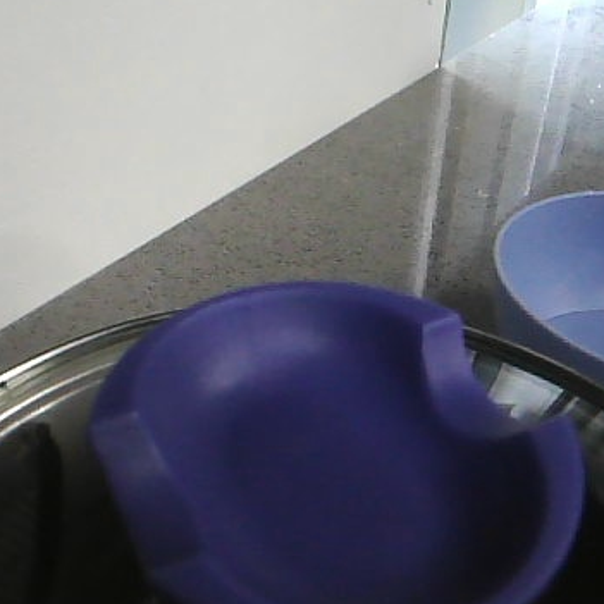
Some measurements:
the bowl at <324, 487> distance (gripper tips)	1 cm
